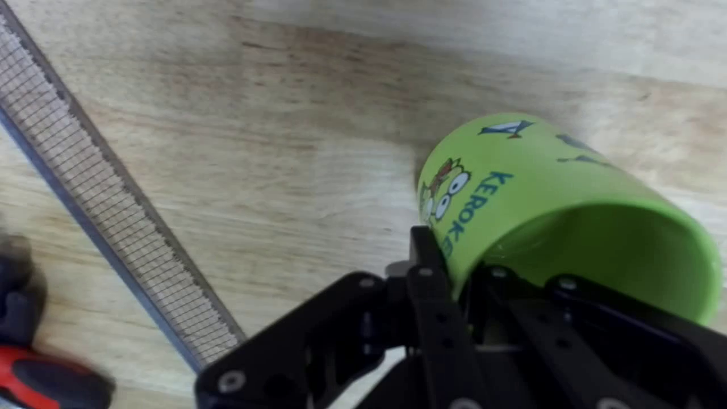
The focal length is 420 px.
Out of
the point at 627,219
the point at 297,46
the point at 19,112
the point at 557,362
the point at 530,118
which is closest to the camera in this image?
the point at 557,362

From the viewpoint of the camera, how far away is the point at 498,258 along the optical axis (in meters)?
0.218

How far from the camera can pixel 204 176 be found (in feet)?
0.785

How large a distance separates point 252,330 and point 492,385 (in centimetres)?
21.6

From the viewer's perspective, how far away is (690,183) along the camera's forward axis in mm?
213

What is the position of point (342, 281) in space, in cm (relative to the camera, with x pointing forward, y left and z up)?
(12.2, 0.7, -2.2)

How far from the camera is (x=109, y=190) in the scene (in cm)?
24.7

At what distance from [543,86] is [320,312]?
165mm

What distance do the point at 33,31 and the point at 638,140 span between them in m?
0.319

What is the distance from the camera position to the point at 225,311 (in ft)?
0.878

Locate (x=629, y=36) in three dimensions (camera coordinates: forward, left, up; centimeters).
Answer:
(19.5, -12.3, 7.9)

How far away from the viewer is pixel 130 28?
216mm

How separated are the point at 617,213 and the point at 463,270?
0.081 m

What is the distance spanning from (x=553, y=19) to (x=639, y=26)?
39 mm

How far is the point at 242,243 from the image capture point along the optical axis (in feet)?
0.824

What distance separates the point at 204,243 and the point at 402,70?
15.5 centimetres

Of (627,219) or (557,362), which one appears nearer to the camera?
(557,362)

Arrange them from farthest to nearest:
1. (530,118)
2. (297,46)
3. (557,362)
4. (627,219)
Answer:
1. (297,46)
2. (530,118)
3. (627,219)
4. (557,362)

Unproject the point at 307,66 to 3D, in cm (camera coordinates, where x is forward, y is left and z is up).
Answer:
(21.4, 3.0, 7.2)

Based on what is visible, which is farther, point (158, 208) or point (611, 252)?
point (158, 208)

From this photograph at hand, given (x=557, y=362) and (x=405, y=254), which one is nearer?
(x=557, y=362)

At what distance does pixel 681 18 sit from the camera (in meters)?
0.190

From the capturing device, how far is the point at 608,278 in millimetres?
168
